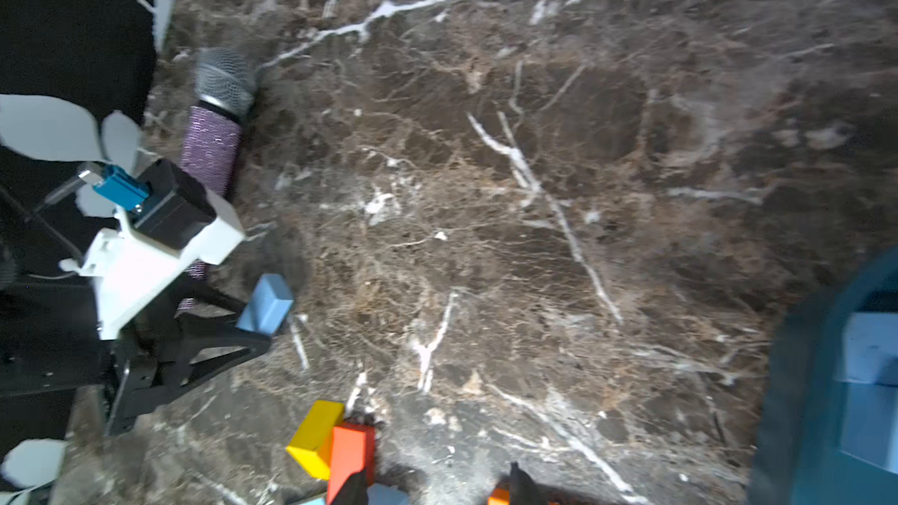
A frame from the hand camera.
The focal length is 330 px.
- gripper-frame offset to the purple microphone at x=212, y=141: Left 212 mm, up 71 mm, forward 280 mm.
